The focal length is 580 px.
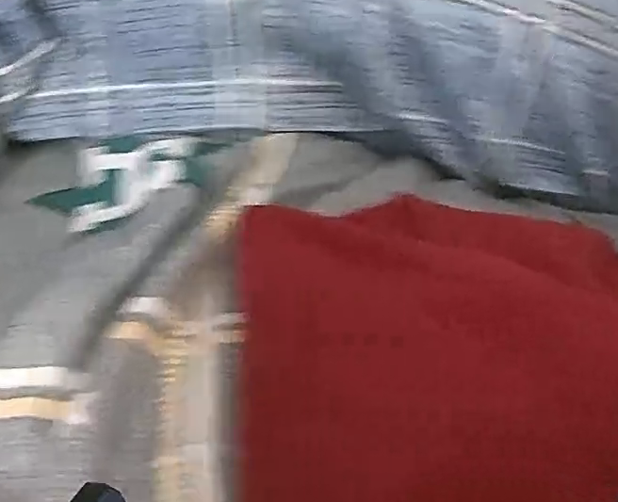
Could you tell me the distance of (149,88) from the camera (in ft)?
0.939

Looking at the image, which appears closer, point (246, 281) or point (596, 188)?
point (246, 281)

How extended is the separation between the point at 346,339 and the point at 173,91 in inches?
7.10

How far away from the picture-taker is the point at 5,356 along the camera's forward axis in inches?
6.67

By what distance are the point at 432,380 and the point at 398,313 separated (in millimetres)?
26

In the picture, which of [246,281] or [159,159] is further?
[159,159]

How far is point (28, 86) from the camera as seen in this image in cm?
27.0

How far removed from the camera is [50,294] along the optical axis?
187 millimetres

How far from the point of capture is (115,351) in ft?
0.554

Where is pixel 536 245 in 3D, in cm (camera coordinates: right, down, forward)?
(9.7, -0.4, 23.6)

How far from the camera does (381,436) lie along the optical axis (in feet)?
0.476

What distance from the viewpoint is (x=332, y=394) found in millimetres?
153

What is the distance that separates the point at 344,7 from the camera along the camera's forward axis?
0.252 metres

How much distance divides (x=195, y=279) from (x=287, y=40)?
0.429 ft

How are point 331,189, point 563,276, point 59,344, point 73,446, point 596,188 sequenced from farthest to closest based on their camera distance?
point 596,188 → point 331,189 → point 563,276 → point 59,344 → point 73,446

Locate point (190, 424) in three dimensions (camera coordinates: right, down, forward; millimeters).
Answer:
(-36, 51, 166)

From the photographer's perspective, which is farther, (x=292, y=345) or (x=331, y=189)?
(x=331, y=189)

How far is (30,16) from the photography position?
253mm

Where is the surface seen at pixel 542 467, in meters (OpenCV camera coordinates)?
(0.064, 0.059, 0.142)

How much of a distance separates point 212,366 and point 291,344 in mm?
33

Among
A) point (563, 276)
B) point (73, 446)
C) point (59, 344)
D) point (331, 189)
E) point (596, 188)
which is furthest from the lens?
point (596, 188)

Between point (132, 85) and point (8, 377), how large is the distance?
17.4cm

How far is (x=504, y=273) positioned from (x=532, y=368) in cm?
4.0
